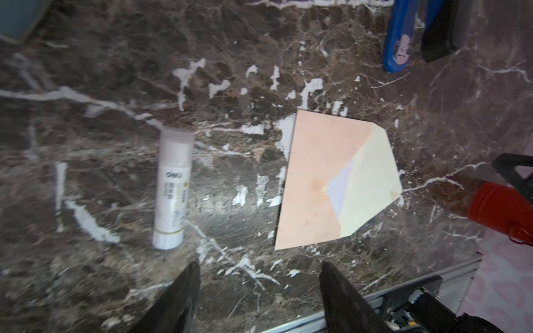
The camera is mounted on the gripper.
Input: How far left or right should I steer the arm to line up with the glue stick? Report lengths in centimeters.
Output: left 6.8 centimetres
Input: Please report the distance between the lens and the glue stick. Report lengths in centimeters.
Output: about 15.0 centimetres
